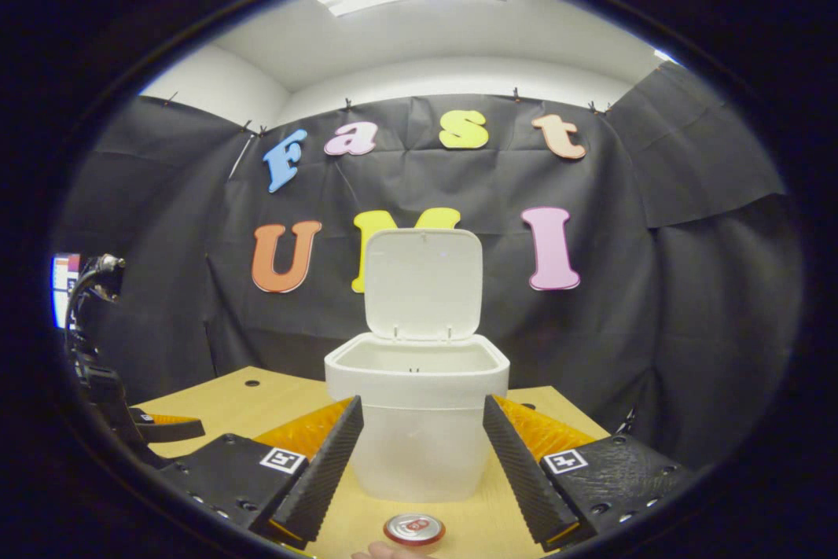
(1) In this image, is the bin lid seen at (422, 260) narrower than 3 inches?
Solution: No
